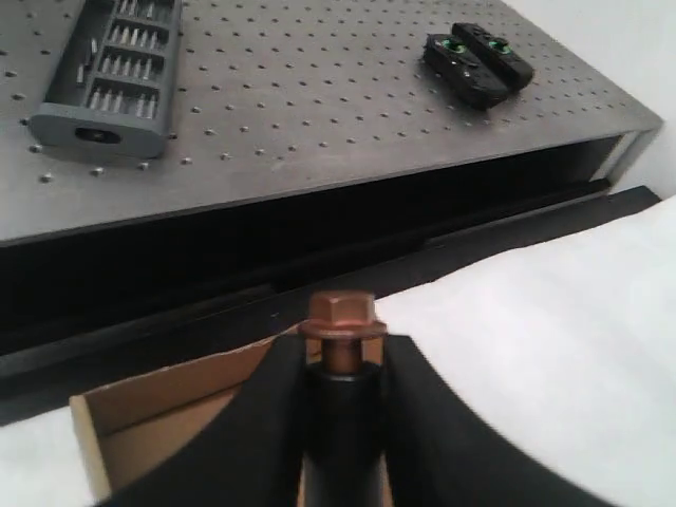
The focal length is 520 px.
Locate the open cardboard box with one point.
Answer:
[149,413]

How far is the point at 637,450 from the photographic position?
328 millimetres

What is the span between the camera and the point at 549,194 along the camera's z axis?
1.650 feet

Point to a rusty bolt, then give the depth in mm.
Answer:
[340,318], 109 mm

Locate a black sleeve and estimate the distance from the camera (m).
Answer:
(340,406), 0.104 m

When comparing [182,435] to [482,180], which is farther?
[482,180]

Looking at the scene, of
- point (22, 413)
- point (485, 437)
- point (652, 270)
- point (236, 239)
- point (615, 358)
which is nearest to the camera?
point (485, 437)

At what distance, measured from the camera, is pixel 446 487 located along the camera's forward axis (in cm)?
6.3

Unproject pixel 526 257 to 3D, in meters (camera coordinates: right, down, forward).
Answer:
(0.151, 0.021, 0.422)

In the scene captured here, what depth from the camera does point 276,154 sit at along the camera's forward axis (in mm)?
334

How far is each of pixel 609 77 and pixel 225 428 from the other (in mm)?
651

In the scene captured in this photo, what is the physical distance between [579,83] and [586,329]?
28.9 centimetres

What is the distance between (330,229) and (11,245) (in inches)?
7.01

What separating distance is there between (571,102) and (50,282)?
0.475 metres

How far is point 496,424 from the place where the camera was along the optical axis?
31.2 cm

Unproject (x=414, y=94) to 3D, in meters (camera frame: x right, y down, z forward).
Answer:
(0.063, -0.114, 0.435)

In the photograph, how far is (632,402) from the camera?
35.2 cm

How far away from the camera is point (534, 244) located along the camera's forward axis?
446 mm

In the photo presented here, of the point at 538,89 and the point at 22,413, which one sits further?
the point at 538,89

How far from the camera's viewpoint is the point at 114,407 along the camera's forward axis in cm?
23.7
